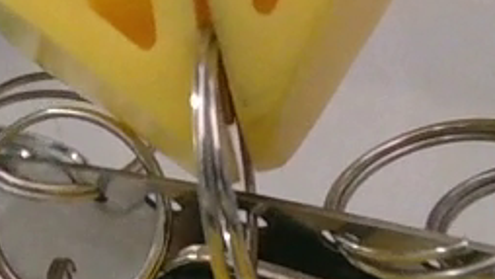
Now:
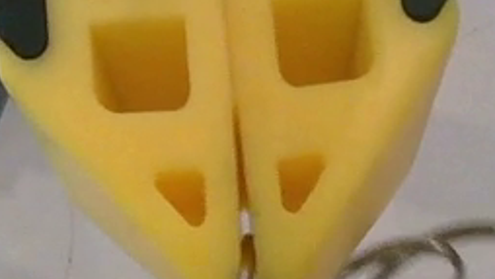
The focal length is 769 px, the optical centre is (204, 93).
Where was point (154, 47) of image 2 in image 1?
moved
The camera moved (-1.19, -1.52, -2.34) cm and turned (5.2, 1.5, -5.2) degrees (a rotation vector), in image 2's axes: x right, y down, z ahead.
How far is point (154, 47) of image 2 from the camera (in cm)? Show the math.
Match in image 1: it moved, so can't triangulate
Depth ≈ 8.4 cm
